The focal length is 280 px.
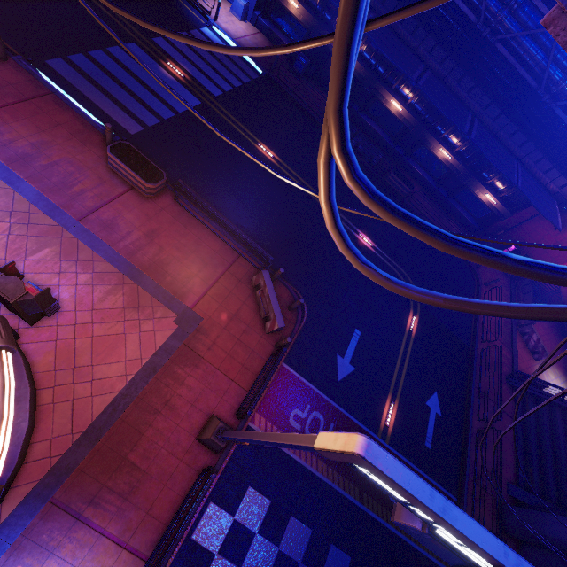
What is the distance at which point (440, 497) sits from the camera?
377cm

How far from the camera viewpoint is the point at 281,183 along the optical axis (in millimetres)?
16094

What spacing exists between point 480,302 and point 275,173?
10.6 feet

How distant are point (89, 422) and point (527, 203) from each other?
94.5 ft

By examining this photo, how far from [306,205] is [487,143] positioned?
12.0 metres

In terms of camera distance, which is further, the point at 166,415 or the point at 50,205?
the point at 50,205

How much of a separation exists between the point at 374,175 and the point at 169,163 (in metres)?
14.7

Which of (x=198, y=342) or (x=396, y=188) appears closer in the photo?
(x=198, y=342)

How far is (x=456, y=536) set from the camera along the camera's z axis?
12.7ft

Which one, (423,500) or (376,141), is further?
(376,141)

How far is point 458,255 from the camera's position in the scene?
3.06m

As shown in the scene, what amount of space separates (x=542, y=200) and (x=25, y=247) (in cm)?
2654

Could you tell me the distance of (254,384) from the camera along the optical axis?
34.5ft

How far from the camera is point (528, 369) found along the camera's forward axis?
19844 mm

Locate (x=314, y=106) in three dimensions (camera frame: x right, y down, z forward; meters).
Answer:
(2.25, -13.00, 20.86)

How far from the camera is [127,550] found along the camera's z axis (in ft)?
24.1

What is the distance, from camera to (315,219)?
1623 cm

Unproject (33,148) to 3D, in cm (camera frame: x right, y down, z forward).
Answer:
(-913, -493, 1034)

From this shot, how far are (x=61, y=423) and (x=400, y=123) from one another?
26456mm

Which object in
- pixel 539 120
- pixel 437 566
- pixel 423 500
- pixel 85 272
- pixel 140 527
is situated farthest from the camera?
pixel 539 120

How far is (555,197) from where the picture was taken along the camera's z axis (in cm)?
1981

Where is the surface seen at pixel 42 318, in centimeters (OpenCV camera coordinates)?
(-719, 105, 847)

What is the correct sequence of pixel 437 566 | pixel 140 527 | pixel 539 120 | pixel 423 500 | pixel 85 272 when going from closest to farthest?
1. pixel 423 500
2. pixel 140 527
3. pixel 85 272
4. pixel 437 566
5. pixel 539 120
